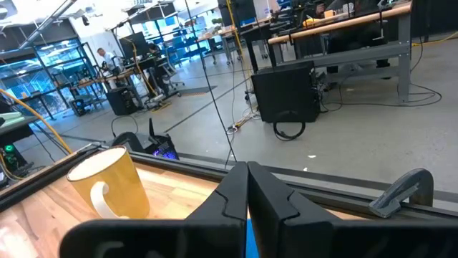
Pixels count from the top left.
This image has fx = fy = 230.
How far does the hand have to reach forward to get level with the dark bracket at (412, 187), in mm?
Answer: about 136 millimeters
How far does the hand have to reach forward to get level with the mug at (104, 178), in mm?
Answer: about 200 millimeters
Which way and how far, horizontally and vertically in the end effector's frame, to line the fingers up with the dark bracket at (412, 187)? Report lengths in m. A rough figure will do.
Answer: right 0.21 meters and down 0.10 meters
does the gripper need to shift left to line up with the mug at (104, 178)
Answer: yes
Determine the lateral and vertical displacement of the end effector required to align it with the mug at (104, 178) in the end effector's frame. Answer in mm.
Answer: left 194 millimeters and down 133 millimeters
